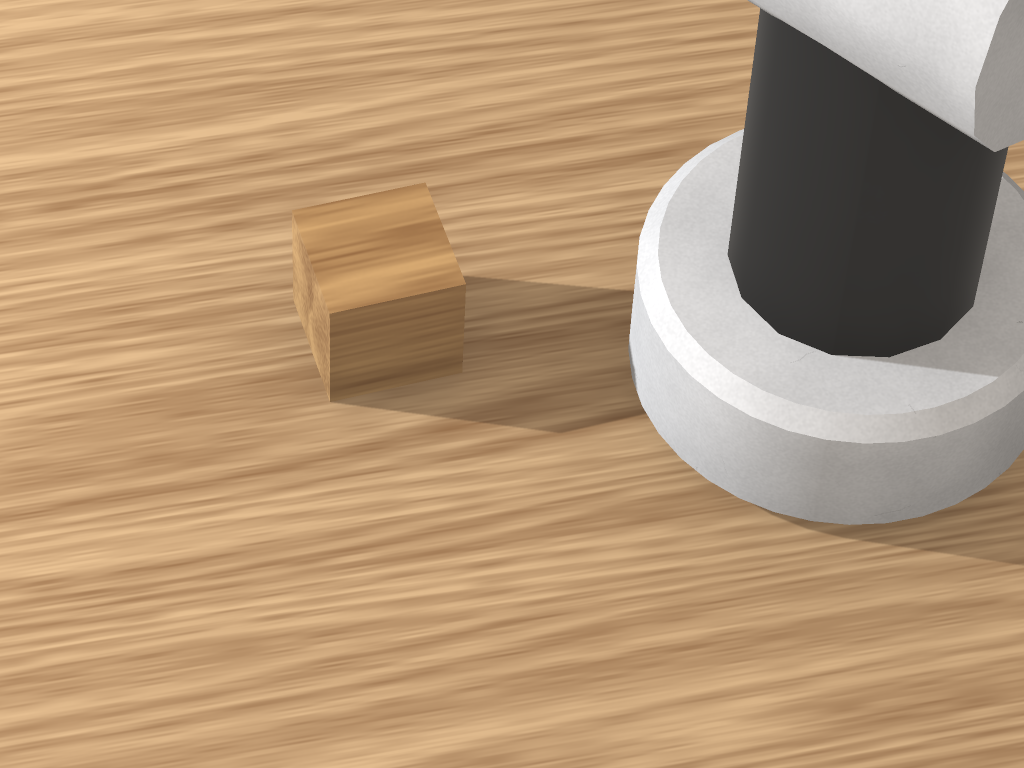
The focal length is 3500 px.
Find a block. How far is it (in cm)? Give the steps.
Position in the image: (378, 291)
Endpoints: (358, 196), (400, 385)
Size in pixels = sqrt((400 - 358)**2 + (385 - 196)**2) = 194 px
Physical size ~ 4.0 cm
Distance = focal length * physical size / size in pixels = 3500 * 4.0 / 194 = 72.2 cm
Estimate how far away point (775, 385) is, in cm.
69.1
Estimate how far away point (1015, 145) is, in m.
0.78
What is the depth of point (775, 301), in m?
0.69
